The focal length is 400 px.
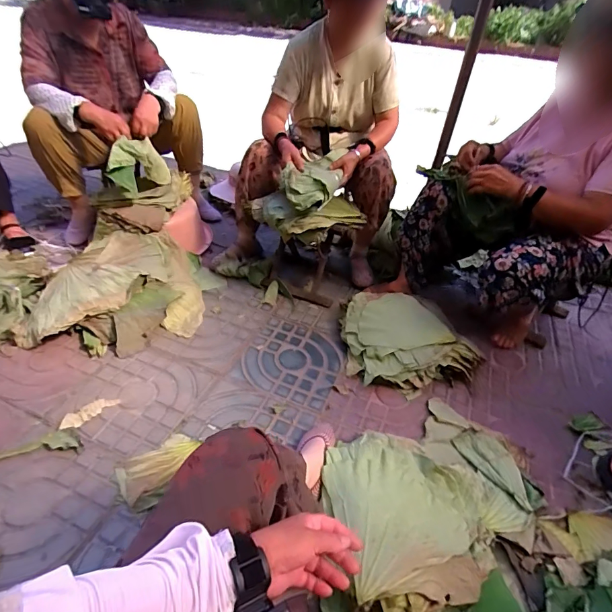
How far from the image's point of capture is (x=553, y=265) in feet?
3.584

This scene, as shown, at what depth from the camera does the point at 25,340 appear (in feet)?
3.708

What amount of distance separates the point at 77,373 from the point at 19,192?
134.8 cm

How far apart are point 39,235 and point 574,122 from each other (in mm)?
2024

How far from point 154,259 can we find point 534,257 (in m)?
1.160

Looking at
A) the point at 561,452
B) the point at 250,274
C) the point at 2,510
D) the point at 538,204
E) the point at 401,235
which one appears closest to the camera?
the point at 2,510

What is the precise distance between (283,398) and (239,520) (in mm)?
607

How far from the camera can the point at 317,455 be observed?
85.6 cm

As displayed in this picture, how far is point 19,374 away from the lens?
1043 mm

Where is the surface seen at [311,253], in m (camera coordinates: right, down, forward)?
(0.022, -0.229, 1.718)

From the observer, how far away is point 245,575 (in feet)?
1.193

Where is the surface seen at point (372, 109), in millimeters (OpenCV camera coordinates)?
(255, -748, 1509)

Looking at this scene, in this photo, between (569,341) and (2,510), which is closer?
(2,510)

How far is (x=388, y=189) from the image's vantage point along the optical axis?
4.598 feet

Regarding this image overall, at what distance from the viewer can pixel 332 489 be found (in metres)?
0.787

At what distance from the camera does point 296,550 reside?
1.320 feet

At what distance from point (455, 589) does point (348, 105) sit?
148.7 cm

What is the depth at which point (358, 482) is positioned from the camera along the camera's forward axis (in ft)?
2.626

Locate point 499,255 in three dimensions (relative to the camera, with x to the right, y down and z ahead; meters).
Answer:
(0.523, -0.137, 1.074)

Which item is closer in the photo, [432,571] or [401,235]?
[432,571]

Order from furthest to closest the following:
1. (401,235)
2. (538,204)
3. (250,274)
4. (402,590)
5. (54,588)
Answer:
1. (250,274)
2. (401,235)
3. (538,204)
4. (402,590)
5. (54,588)

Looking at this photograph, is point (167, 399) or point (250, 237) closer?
point (167, 399)

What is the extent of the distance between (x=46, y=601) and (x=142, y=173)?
58.14 inches
